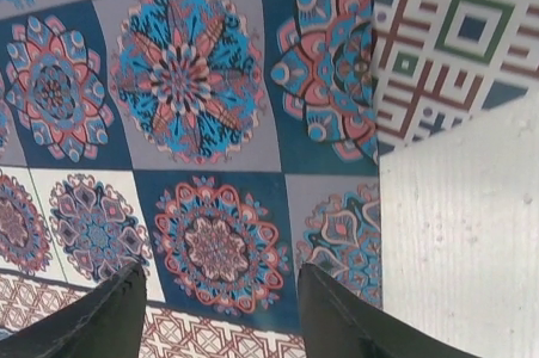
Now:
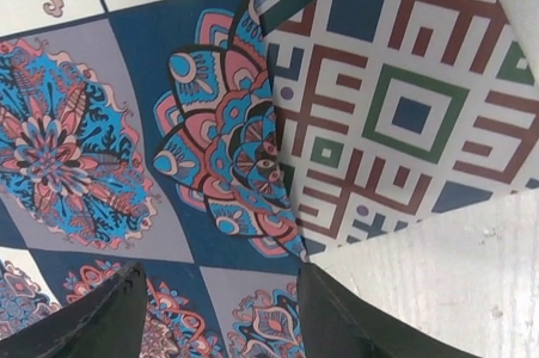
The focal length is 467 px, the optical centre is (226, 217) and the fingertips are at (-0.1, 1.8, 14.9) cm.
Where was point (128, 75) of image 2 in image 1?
[261, 7]
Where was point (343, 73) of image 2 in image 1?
[425, 0]
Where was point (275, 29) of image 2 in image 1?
out of view
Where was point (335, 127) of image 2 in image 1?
[414, 42]
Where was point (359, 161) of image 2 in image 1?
[429, 69]
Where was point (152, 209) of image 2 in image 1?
[256, 121]
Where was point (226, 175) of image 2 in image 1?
[327, 80]
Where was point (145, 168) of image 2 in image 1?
[262, 79]
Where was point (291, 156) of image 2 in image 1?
[377, 69]
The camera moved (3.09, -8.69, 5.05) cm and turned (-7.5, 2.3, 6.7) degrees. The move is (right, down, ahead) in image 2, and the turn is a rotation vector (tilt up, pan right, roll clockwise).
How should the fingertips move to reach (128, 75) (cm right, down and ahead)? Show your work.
Match in image 1: (261, 7)
Lens distortion: small
With the camera's turn undone = (261, 7) rotated by (7.5, -2.3, -6.7) degrees = (214, -73)
Shift in y = -73 - 75 = -148 px
Pixels from centre = -73 - 217 = -290 px
Depth = (focal length * move down - pixels from centre * move ahead) / shift = (467 * (-8.69) - (-290) * 5.05) / (-148) = (-4058.23 - (-1464.5)) / (-148) = -2593.73 / (-148) = 17.5 cm
Right of the camera = (x - centre x) * depth / focal length = (128 - 226) * 17.5 / 467 = -3.7 cm
Down from the camera = (y - centre y) * depth / focal length = (75 - 217) * 17.5 / 467 = -5.3 cm
Offset = (right, down, depth) - fingertips = (-3.7, -5.3, 17.5) - (-0.1, 1.8, 14.9) = (-3.6, -7.1, 2.6) cm
Would closing now pinch that exact spot? no
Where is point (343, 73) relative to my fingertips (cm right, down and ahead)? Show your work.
Match in image 1: (425, 0)
Lens distortion: small
With the camera's turn undone = (425, 0) rotated by (7.5, -2.3, -6.7) degrees = (386, -98)
Shift in y = -98 - 73 = -171 px
Pixels from centre = -98 - 217 = -315 px
Depth = (focal length * move down - pixels from centre * move ahead) / shift = (467 * (-8.69) - (-315) * 5.05) / (-171) = (-4058.23 - (-1590.75)) / (-171) = -2467.48 / (-171) = 14.4 cm
Right of the camera = (x - centre x) * depth / focal length = (343 - 226) * 14.4 / 467 = 3.6 cm
Down from the camera = (y - centre y) * depth / focal length = (73 - 217) * 14.4 / 467 = -4.4 cm
Offset = (right, down, depth) - fingertips = (3.6, -4.4, 14.4) - (-0.1, 1.8, 14.9) = (3.7, -6.2, -0.5) cm
Would closing now pinch that exact spot? no
